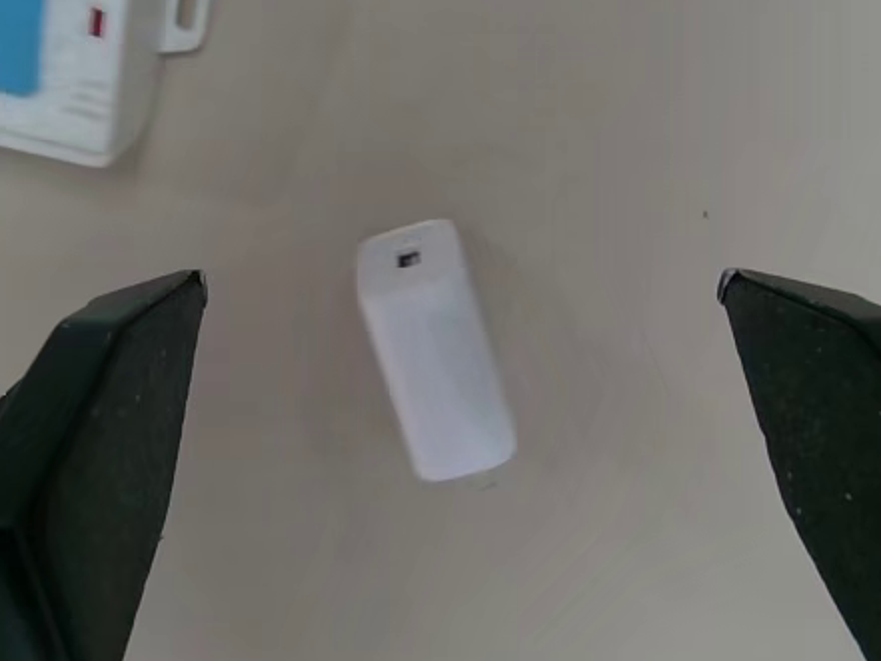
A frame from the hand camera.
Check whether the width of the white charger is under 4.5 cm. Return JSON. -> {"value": true}
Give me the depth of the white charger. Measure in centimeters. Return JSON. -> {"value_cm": 16.9}
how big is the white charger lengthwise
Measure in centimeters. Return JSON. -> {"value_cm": 5.8}
